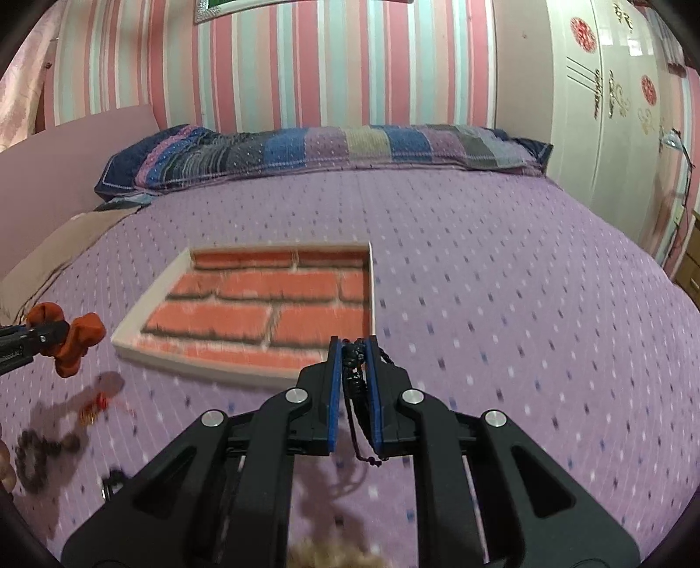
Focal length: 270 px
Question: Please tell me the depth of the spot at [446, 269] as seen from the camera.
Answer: 41.5 cm.

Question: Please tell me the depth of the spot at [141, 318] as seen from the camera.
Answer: 31.1 cm.

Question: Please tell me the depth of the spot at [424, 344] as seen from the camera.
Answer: 29.3 cm.

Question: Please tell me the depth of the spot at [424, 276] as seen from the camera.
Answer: 40.2 cm.

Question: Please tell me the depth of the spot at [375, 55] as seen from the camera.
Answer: 119.7 cm.

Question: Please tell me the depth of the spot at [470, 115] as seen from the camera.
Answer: 139.1 cm.

